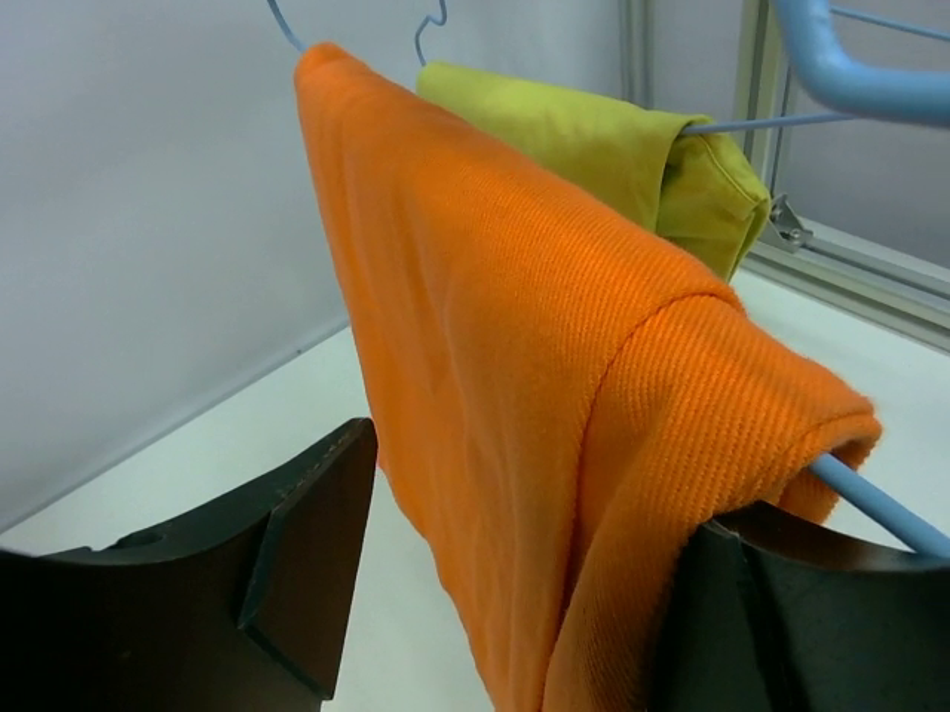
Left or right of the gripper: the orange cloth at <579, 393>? right
